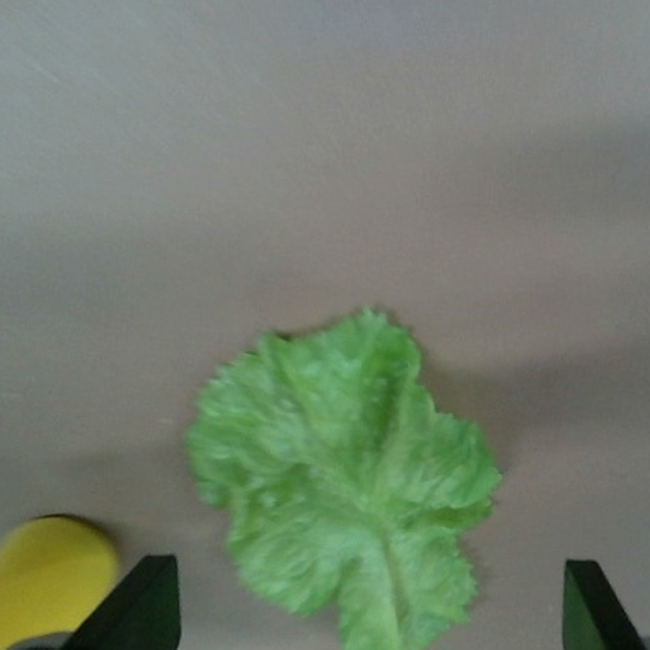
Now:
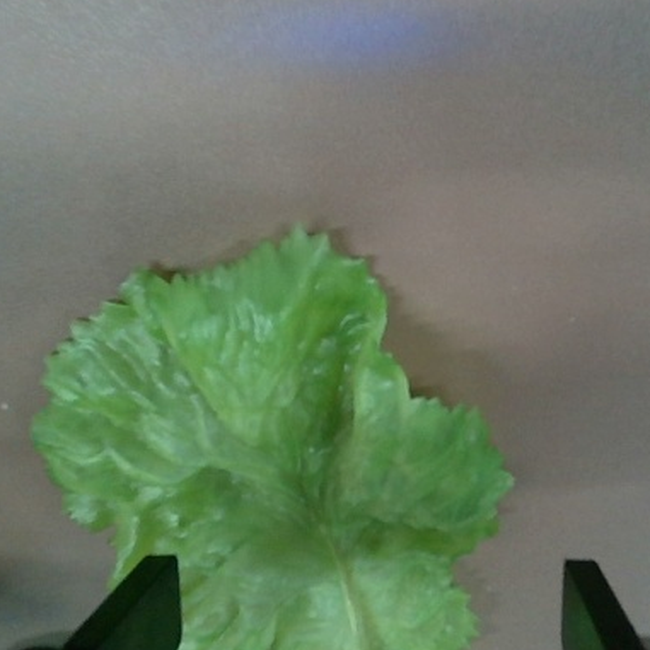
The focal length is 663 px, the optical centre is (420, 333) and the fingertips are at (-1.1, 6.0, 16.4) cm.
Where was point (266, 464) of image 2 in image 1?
[337, 462]
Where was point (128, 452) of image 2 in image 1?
[248, 452]
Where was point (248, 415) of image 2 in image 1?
[332, 425]
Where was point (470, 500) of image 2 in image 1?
[472, 486]
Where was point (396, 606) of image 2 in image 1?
[419, 571]
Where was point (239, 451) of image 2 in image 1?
[321, 451]
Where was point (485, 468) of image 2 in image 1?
[482, 463]
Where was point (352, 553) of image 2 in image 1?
[391, 528]
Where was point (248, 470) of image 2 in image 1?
[326, 465]
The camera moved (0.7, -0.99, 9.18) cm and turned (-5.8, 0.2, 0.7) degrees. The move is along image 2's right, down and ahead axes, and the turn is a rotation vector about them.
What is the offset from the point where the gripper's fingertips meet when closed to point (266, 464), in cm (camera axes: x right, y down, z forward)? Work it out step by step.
Same point in image 1: (337, 462)
Lens distortion: small
Corrected for the turn = (337, 462) rotated by (5.8, -0.2, -0.7) degrees = (337, 395)
Parallax in x = 337 - 266 = 71 px
Pixels from centre = 337 - 420 = -83 px
Depth = (focal length * move right - pixels from centre * move ahead) / parallax = (663 * 0.7 - (-83) * 9.18) / 71 = (464.1 - (-761.94)) / 71 = 1226.04 / 71 = 17.3 cm
Right of the camera = (x - centre x) * depth / focal length = (266 - 420) * 17.3 / 663 = -4.0 cm
Down from the camera = (y - centre y) * depth / focal length = (464 - 333) * 17.3 / 663 = 3.4 cm
Offset = (right, down, depth) - fingertips = (-4.0, 3.4, 17.3) - (-1.1, 6.0, 16.4) = (-2.9, -2.6, 0.9) cm
Between the fingers? no
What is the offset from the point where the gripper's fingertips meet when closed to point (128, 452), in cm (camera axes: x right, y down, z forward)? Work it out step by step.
Same point in image 1: (248, 452)
Lens distortion: small
Corrected for the turn = (248, 452) rotated by (5.8, -0.2, -0.7) degrees = (249, 386)
Parallax in x = 249 - 128 = 121 px
Pixels from centre = 249 - 420 = -171 px
Depth = (focal length * move right - pixels from centre * move ahead) / parallax = (663 * 0.7 - (-171) * 9.18) / 121 = (464.1 - (-1569.78)) / 121 = 2033.88 / 121 = 16.8 cm
Right of the camera = (x - centre x) * depth / focal length = (128 - 420) * 16.8 / 663 = -7.4 cm
Down from the camera = (y - centre y) * depth / focal length = (452 - 333) * 16.8 / 663 = 3.0 cm
Offset = (right, down, depth) - fingertips = (-7.4, 3.0, 16.8) - (-1.1, 6.0, 16.4) = (-6.3, -3.0, 0.4) cm
Between the fingers? no
